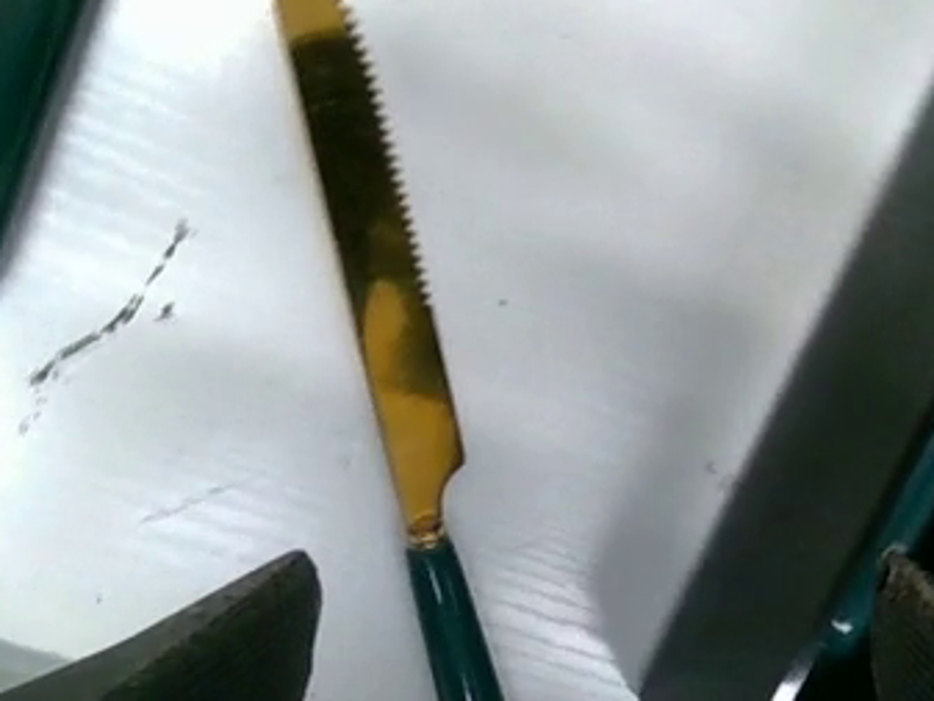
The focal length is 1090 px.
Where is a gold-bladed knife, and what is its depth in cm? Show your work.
Position in the image: (345, 126)
Endpoints: (373, 391), (443, 375)
Size in the image = sqrt((443 - 373)^2 + (391 - 375)^2) = 72 px
Actual size: about 1.4 cm
Depth = focal length * actual size / size in the image = 1090 * 1.4 / 72 = 21.2 cm
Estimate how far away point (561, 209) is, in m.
0.210
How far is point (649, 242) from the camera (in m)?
0.216
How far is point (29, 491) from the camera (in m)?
0.201
